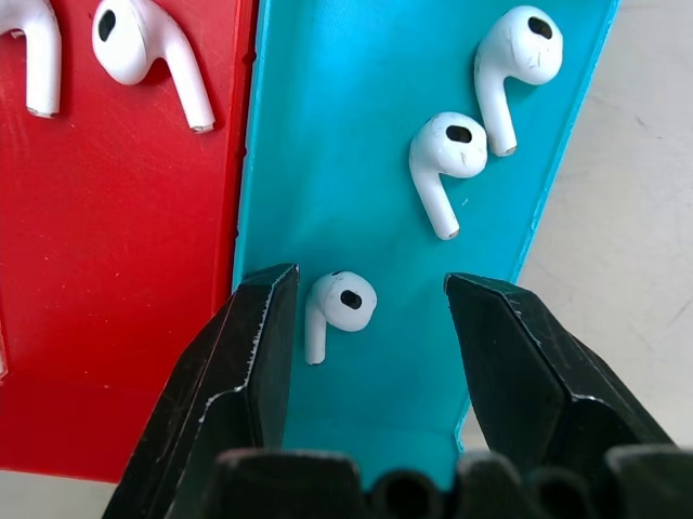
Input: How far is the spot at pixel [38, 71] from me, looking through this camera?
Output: Around 96 mm.
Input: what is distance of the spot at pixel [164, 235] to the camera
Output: Around 113 mm.
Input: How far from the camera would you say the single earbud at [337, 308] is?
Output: Around 110 mm.
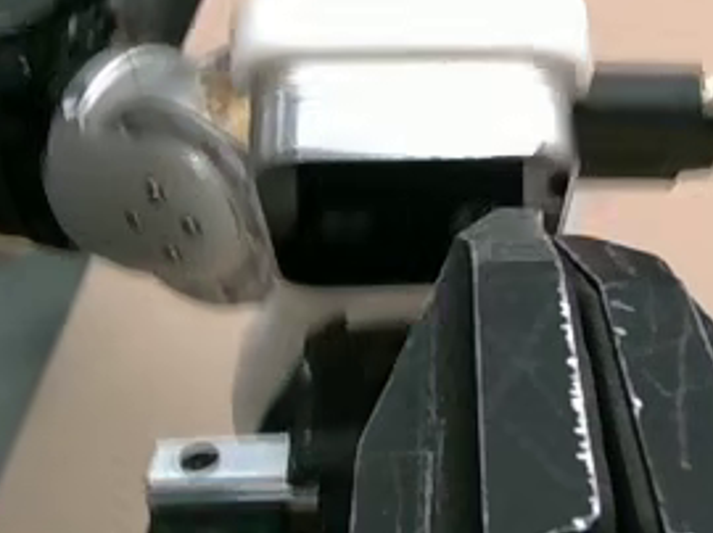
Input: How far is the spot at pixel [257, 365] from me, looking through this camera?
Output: Around 185 mm.
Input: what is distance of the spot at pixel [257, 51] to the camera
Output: Around 148 mm.
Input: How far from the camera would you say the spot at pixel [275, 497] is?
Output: Around 150 mm.
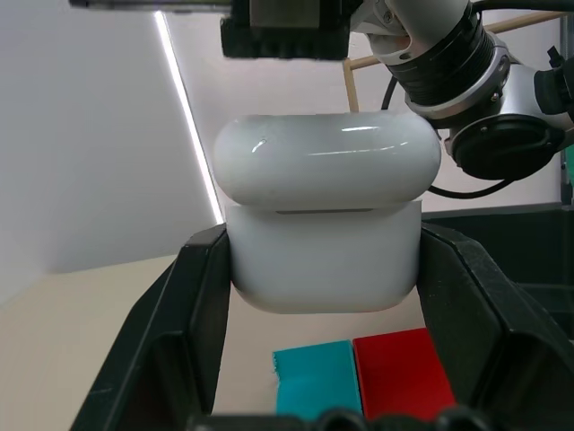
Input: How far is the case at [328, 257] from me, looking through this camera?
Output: Around 85 mm.
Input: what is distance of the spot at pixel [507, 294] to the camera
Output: Around 62 mm.
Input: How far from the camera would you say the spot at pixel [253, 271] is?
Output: Around 89 mm.
